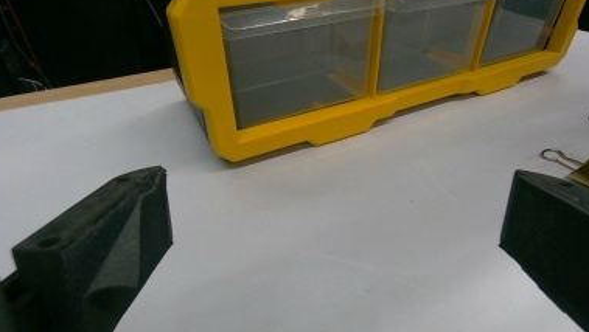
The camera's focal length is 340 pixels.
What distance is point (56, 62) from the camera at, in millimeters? The camera is 1364 millimeters from point (56, 62).
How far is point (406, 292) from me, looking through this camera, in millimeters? About 162 millimeters.
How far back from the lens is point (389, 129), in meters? Around 0.283 meters.
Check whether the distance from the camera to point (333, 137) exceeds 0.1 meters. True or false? true
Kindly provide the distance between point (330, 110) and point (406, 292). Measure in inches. Somewhere around 5.7 inches.
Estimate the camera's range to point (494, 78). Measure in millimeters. It's 326 millimeters away.
